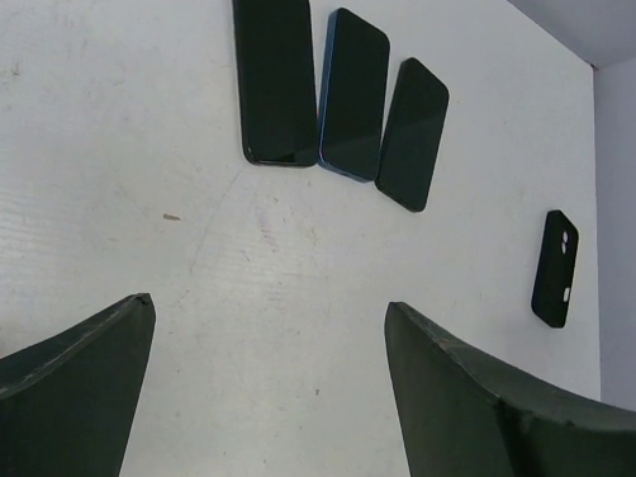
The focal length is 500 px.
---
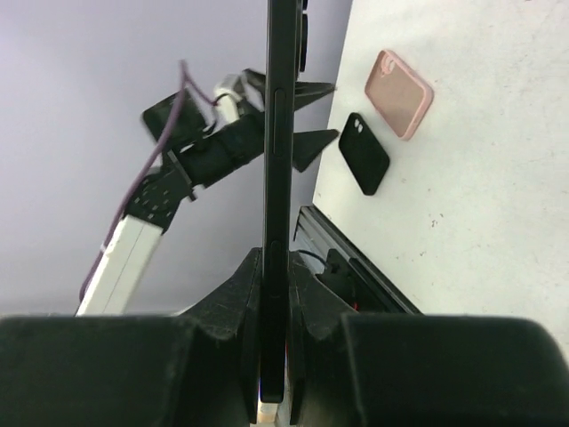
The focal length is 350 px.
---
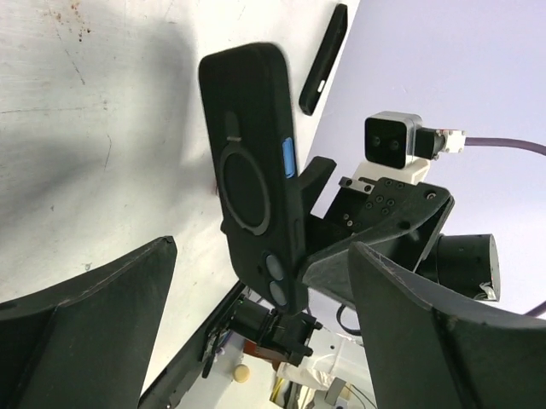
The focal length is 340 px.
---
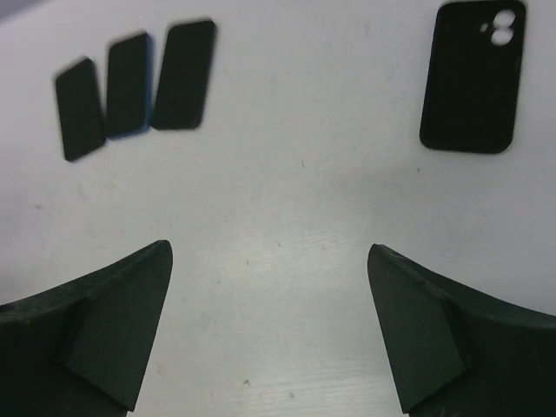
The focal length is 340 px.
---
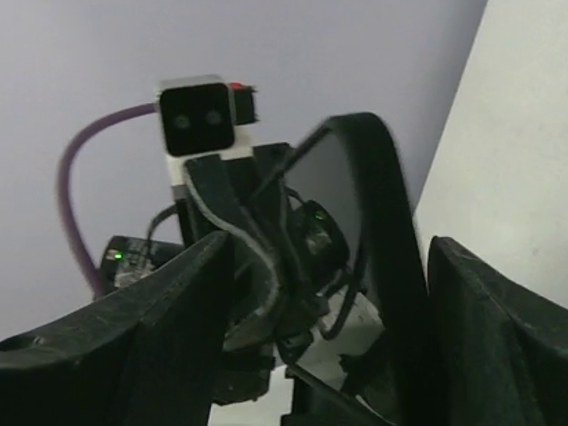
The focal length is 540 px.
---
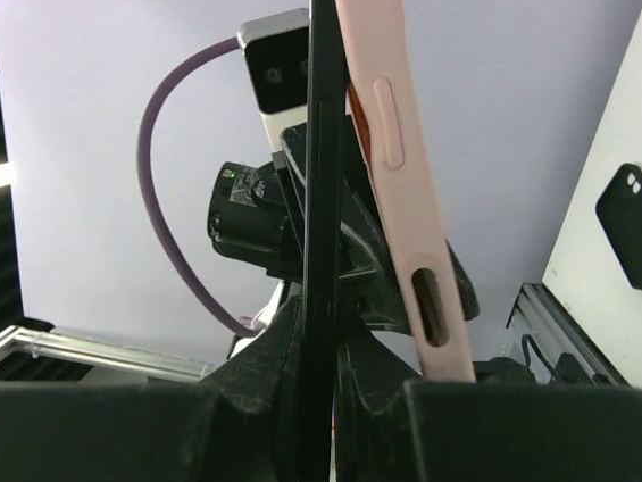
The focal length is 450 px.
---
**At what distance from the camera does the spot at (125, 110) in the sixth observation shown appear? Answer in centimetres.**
70.8

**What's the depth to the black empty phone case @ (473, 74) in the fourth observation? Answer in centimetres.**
31.0

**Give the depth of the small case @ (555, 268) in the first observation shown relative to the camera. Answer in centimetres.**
68.3

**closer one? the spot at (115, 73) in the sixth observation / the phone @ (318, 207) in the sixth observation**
phone @ (318, 207) in the sixth observation

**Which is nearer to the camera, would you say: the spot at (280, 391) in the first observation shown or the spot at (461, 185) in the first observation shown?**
spot at (280, 391) in the first observation shown

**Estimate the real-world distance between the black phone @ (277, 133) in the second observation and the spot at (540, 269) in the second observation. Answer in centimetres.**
30.3

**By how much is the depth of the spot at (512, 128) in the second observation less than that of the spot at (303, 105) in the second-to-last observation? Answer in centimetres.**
40.4

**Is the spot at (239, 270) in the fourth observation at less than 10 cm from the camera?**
No.

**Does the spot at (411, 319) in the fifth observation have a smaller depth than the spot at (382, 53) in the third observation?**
Yes.

